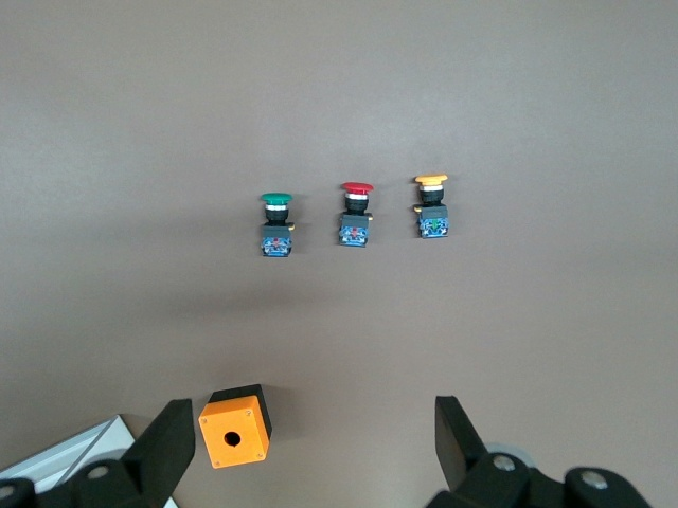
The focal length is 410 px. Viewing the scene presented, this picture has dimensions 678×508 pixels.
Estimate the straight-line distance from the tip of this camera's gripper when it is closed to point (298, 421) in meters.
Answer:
0.470

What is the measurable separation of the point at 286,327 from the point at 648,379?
1.719ft

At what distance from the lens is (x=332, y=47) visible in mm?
488

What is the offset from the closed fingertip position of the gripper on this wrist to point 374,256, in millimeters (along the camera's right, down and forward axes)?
(54, -59, 379)

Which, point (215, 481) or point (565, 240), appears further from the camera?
point (215, 481)

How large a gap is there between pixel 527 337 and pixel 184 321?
1.554ft

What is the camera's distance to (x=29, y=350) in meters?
0.566

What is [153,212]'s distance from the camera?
20.81 inches

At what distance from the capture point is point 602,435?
60.3cm

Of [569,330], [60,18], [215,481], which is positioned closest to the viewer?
[60,18]

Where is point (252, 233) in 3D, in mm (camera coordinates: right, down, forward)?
(-116, -29, 536)

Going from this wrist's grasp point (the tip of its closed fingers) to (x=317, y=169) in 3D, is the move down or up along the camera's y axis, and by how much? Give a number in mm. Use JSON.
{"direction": "up", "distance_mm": 168}

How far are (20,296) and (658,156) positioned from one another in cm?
85.9

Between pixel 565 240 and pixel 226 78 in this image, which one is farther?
pixel 565 240

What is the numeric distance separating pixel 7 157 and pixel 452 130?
0.560 metres

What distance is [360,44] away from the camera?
0.488 meters

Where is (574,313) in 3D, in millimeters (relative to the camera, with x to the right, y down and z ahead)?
(322, 80, 562)

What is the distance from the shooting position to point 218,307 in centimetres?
55.6

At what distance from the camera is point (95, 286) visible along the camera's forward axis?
54.8 centimetres

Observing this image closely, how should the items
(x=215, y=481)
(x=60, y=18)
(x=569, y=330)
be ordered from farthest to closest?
(x=215, y=481), (x=569, y=330), (x=60, y=18)

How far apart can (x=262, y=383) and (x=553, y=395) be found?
1.377 ft

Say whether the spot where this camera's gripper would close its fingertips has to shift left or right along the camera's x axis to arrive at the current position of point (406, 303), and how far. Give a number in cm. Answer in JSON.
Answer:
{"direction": "right", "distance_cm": 9.9}

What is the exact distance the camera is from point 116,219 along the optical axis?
1.739 feet

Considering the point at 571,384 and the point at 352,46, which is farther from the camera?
the point at 571,384

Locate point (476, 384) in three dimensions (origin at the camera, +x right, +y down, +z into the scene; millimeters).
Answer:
(193, 185, 584)

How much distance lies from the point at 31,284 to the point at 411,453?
0.585 meters

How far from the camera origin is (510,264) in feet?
1.793
